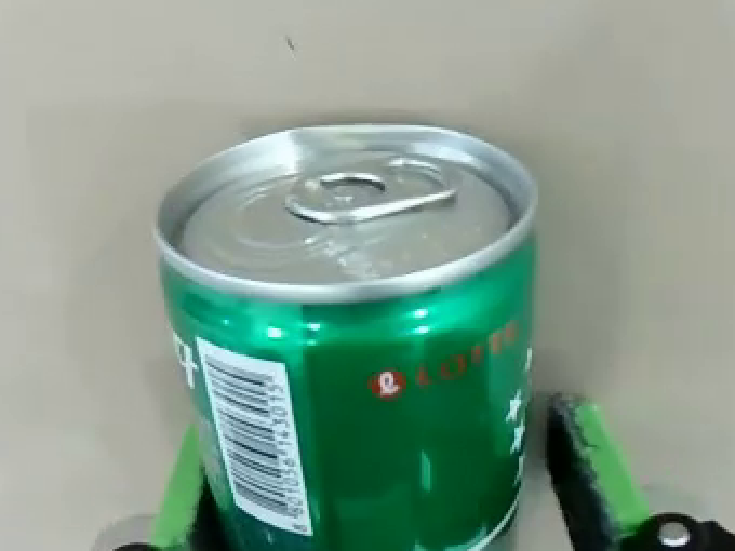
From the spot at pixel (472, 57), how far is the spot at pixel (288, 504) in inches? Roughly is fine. I'd say 3 inches.
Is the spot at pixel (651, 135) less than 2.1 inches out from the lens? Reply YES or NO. NO
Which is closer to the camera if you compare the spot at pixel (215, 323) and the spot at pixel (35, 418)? The spot at pixel (215, 323).
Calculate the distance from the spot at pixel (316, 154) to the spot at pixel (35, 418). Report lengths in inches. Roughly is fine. Straight line: 4 inches.
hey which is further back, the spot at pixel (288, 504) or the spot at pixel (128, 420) The spot at pixel (128, 420) is further.
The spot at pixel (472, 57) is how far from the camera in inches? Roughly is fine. Somewhere near 5 inches.
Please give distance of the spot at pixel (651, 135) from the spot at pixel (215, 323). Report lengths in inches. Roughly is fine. I get 3 inches.
